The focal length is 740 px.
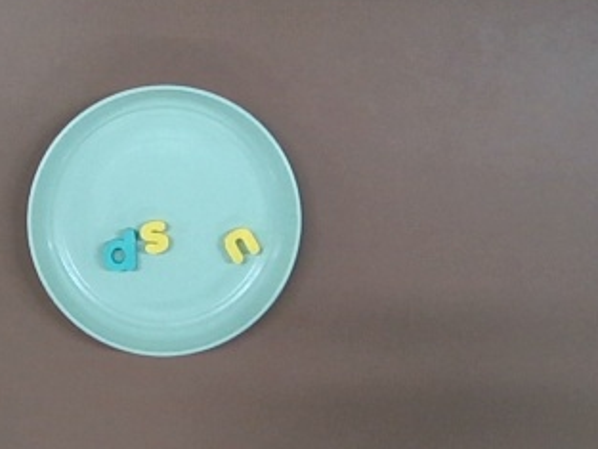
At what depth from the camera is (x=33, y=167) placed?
0.528m

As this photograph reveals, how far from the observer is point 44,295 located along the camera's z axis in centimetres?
54.1

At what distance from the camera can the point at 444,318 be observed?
0.605 m

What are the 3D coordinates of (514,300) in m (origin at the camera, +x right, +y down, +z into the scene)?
(0.171, 0.061, 0.615)

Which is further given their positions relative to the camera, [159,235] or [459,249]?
[459,249]

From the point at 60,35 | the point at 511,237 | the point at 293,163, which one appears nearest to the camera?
the point at 60,35

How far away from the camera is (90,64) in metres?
0.528

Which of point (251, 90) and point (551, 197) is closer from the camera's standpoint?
point (251, 90)

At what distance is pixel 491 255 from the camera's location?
60.7cm

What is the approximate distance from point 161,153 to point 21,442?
24.8 cm

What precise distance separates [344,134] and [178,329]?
19.5 centimetres

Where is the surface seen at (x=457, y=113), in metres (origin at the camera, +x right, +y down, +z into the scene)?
(0.120, -0.086, 0.588)

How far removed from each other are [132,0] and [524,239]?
356 mm

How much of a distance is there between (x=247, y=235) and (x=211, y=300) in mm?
57

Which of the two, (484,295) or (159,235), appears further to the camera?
(484,295)

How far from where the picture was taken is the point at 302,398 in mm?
590

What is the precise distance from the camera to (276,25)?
0.552 metres

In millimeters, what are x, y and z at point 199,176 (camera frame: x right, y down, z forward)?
(-75, -36, 550)

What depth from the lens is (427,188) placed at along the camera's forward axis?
0.591 metres

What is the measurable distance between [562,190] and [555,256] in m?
0.054

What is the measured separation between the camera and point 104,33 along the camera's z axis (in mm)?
527

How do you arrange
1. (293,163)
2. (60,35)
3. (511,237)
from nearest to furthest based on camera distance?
1. (60,35)
2. (293,163)
3. (511,237)

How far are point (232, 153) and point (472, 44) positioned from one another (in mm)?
203
